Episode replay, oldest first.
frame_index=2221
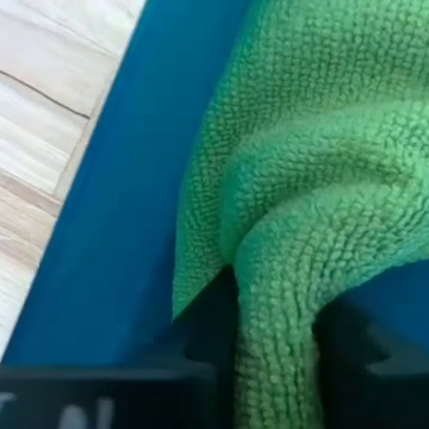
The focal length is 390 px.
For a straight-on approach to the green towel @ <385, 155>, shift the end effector 0.02 meters right and 0.04 meters up.
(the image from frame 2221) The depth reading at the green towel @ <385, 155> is 0.08 meters.
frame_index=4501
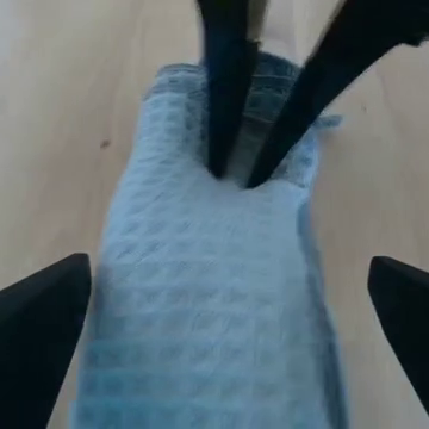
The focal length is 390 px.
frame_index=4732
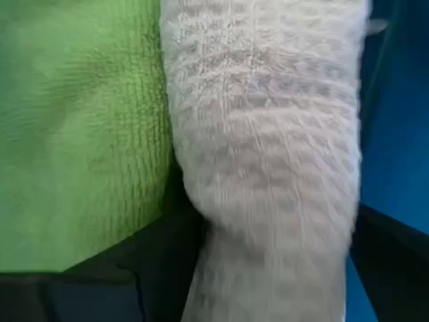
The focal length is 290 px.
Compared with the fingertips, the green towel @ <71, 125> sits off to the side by 0.07 meters left.
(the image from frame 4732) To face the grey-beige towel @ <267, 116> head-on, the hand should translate 0.01 meters left and 0.04 meters up.
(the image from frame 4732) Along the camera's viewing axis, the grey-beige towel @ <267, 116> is 0.08 meters out.
